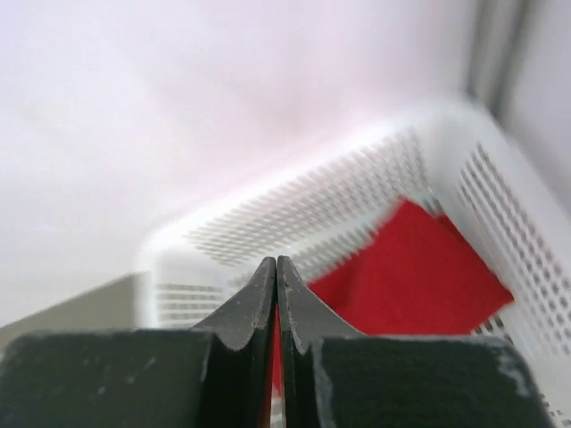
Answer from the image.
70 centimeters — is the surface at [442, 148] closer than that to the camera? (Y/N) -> Y
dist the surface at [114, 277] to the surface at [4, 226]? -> 19.1 centimeters
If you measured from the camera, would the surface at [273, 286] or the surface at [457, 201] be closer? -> the surface at [273, 286]
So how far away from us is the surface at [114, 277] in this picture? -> 47.4 centimeters
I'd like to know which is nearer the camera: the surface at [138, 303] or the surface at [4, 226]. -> the surface at [4, 226]
